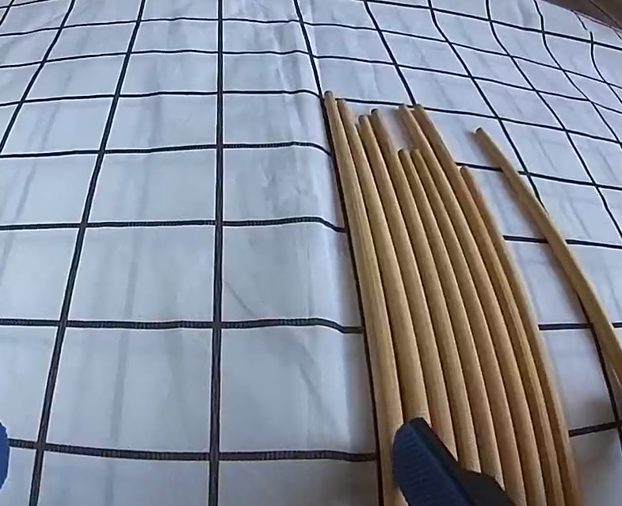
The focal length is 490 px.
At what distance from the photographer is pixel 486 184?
198 millimetres

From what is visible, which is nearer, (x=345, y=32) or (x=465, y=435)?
(x=465, y=435)

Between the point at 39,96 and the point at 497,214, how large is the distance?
0.688ft

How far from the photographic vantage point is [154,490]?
10.6cm

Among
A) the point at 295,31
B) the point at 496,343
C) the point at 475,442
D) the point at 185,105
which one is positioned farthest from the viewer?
the point at 295,31

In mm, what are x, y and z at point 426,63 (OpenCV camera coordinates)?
(69, -106, 255)

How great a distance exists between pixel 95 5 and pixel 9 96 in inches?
3.88

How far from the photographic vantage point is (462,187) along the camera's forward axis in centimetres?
18.9

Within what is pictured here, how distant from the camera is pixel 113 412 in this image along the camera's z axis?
11.6cm

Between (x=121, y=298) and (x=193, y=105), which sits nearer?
(x=121, y=298)

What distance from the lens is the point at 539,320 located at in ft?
0.526

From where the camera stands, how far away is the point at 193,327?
136mm

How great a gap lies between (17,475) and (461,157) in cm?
20.4

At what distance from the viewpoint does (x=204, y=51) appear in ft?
0.752

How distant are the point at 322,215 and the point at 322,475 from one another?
0.087m

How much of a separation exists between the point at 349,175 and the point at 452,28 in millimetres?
183

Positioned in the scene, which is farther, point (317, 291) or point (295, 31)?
point (295, 31)

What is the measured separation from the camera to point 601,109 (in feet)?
0.882

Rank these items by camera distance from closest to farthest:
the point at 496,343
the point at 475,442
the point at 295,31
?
the point at 475,442 → the point at 496,343 → the point at 295,31

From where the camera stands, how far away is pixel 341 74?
0.231m

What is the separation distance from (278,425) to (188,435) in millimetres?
24

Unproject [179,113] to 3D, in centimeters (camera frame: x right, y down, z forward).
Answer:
(-5.4, -6.0, 19.4)

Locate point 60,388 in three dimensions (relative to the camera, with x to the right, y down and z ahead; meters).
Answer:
(-0.068, 0.038, 0.118)
